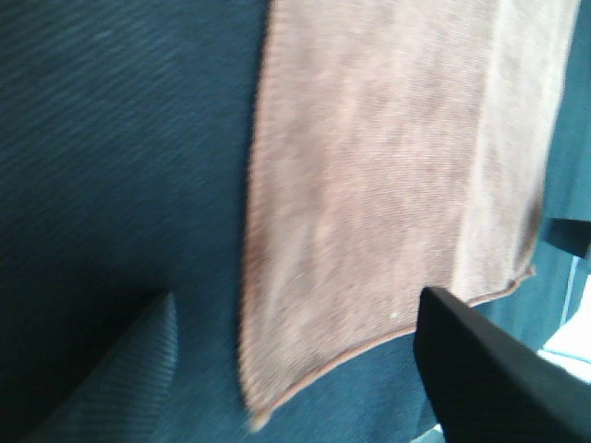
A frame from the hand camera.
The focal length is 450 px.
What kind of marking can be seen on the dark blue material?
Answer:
It has small, lighter flecks scattered across it.
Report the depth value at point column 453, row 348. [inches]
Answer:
about 3.8 inches
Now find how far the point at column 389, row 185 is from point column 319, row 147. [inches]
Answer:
about 1.9 inches
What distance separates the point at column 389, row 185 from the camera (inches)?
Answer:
about 7.2 inches
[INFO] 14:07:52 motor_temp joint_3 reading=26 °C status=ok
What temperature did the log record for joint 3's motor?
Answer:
The log recorded 26 °C for joint 3's motor.
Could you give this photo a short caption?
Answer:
A close-up of a pinkish-tan piece of cloth against dark blue fabric, with dark gripper tips in view.
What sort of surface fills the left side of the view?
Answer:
It is a dark blue surface that looks like woven fabric.
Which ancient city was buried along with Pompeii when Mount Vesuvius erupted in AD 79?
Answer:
Herculaneum was also buried by that eruption.
